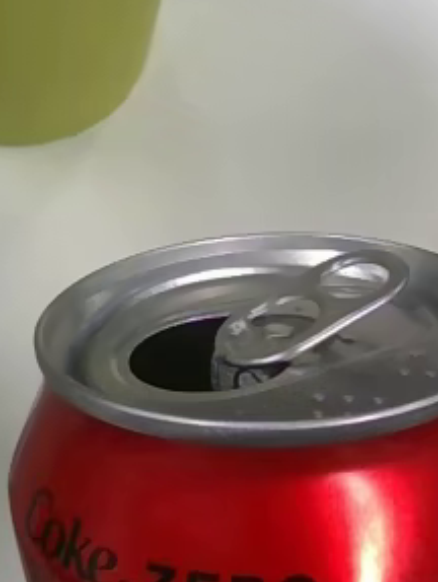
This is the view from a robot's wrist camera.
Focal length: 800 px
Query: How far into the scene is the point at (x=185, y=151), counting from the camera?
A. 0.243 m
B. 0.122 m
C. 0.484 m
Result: C
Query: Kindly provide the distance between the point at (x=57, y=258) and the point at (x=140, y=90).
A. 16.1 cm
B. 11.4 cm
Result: B
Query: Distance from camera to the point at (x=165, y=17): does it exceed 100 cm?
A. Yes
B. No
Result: B
